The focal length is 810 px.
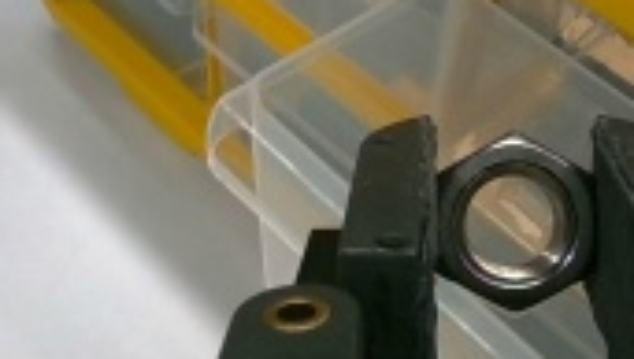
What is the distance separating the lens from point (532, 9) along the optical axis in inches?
8.19

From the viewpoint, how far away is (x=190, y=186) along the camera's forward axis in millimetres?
401

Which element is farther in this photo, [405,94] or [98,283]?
[98,283]

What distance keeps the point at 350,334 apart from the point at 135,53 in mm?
372

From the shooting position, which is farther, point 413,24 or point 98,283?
point 98,283

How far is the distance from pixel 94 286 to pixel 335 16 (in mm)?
168

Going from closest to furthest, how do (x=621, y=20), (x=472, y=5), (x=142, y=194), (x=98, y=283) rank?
(x=621, y=20) < (x=472, y=5) < (x=98, y=283) < (x=142, y=194)

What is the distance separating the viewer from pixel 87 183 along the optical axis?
400mm

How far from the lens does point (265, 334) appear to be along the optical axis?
0.231 feet

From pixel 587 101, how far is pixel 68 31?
1.073 ft

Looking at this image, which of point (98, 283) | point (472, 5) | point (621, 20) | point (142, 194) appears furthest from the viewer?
point (142, 194)

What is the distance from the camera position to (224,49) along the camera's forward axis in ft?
1.069

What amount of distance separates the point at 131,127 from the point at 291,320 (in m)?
0.361

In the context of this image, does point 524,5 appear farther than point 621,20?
Yes

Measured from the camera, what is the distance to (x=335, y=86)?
186 mm

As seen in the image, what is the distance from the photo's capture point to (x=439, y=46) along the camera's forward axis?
20.5 centimetres

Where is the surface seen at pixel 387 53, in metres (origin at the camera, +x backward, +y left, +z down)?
(-0.195, -0.017, -0.031)

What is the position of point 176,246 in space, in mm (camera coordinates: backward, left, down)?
(-380, 62, 30)

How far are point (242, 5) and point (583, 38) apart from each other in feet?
0.484

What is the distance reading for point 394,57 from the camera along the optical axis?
0.196m

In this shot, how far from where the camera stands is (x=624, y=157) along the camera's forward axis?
0.302ft

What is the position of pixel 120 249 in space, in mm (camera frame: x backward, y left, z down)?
(-378, 85, 31)

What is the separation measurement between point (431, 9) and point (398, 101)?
0.98 inches
